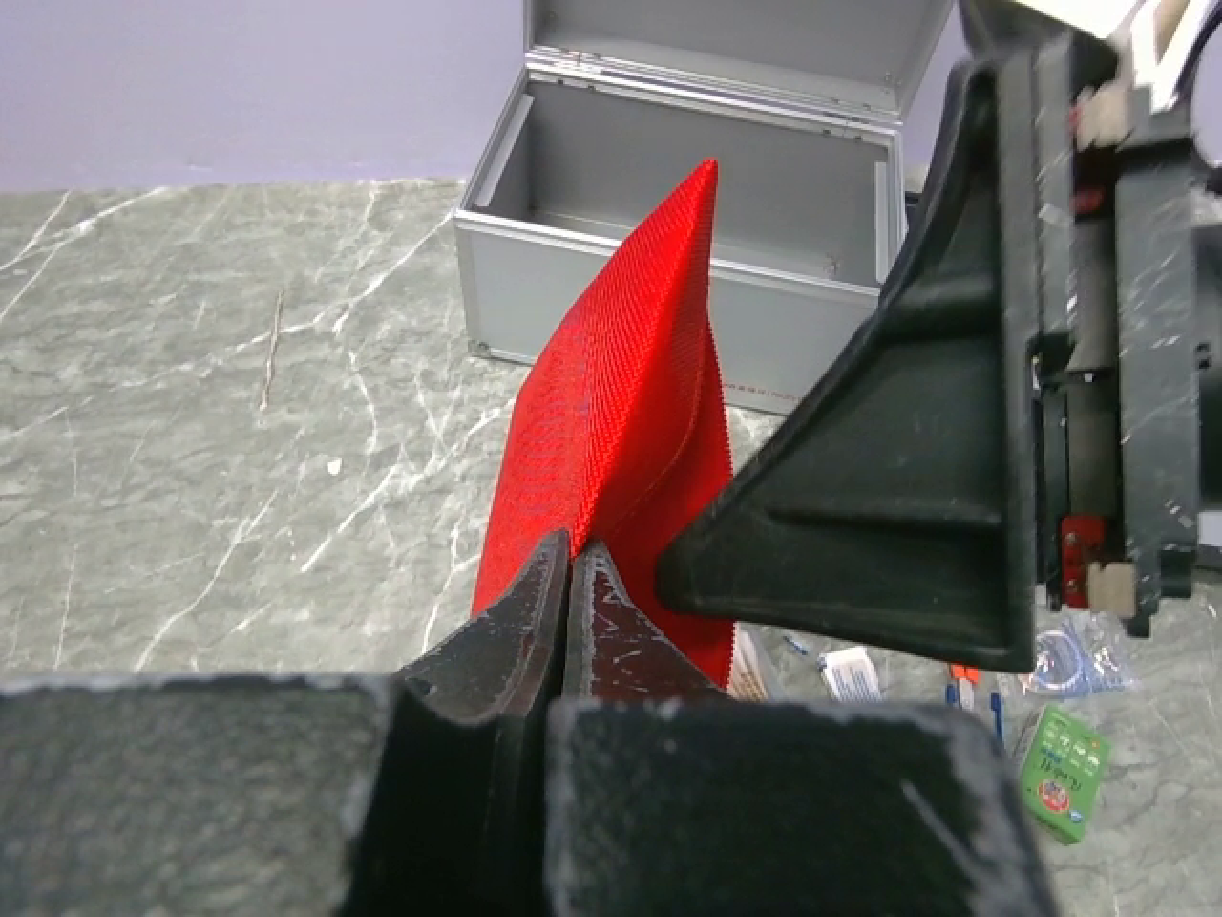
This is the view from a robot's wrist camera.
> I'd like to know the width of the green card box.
38 millimeters.
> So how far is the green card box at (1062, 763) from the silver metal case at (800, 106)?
416 millimeters.
